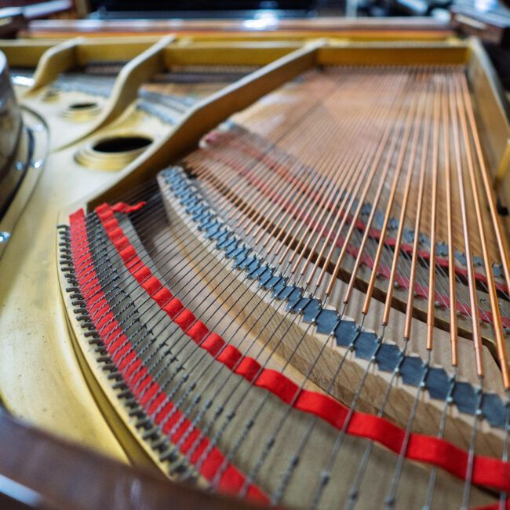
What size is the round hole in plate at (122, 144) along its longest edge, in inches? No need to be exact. About 4 inches.
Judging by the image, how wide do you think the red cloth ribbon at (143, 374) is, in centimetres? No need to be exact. About 2 centimetres.
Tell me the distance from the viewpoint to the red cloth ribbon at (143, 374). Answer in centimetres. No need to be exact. About 64 centimetres.
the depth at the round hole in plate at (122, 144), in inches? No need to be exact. About 43 inches.
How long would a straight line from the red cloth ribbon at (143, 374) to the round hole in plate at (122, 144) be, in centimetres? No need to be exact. About 54 centimetres.
